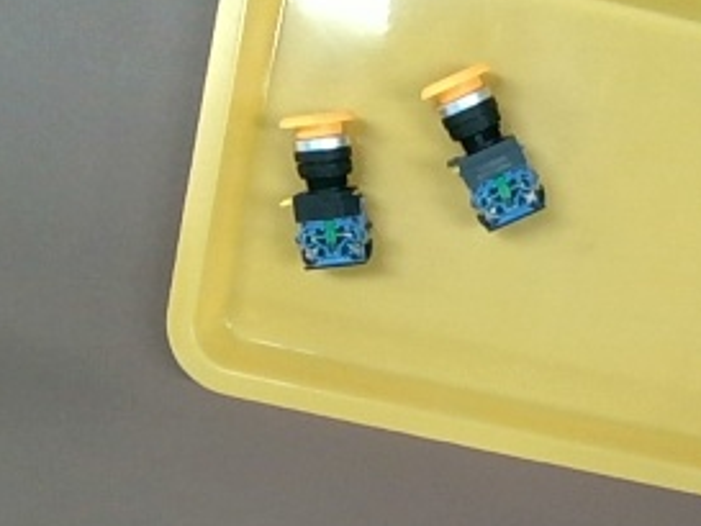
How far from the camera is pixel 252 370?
0.54 meters

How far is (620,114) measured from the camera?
0.52 meters

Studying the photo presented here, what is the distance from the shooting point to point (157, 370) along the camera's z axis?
1.853 ft

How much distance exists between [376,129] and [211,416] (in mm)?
182

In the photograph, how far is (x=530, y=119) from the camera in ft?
1.71

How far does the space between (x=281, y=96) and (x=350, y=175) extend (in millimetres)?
55

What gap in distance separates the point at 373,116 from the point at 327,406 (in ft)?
0.51

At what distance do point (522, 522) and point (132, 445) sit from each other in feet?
0.73

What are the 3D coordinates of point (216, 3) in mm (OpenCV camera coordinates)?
(-67, -134, 541)

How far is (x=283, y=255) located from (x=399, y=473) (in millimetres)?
136

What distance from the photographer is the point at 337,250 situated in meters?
0.52

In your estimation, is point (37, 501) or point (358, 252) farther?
point (37, 501)

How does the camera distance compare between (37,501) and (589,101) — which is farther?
(37,501)

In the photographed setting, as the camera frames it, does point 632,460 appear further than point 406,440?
No

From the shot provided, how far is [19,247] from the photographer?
569 mm

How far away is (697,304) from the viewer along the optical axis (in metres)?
0.52

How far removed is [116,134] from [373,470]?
227 millimetres

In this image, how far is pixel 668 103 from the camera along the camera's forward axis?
51.1cm

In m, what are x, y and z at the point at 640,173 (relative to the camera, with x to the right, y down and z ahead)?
(0.154, -0.048, 0.516)

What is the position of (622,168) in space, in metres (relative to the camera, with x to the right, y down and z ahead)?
(0.144, -0.051, 0.517)

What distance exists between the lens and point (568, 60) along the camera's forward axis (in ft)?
1.69
